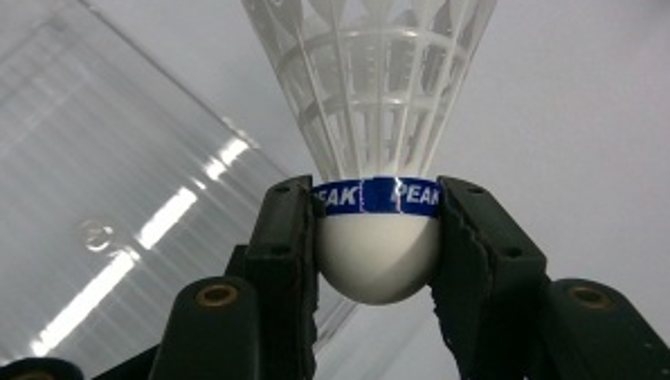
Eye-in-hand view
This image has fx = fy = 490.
| d(the white shuttlecock at (376, 102), point (216, 41)) | 0.236 m |
| point (448, 192) distance from viewpoint | 0.099 m |
| farthest of point (216, 41) and the white shuttlecock at (376, 102) | Point (216, 41) |
| depth to point (365, 241) | 0.093 m |
| lens-to-point (644, 336) distance | 0.064 m |
| point (657, 297) depth (from camera) | 0.274 m |
| point (21, 111) distance from lens | 0.278 m |
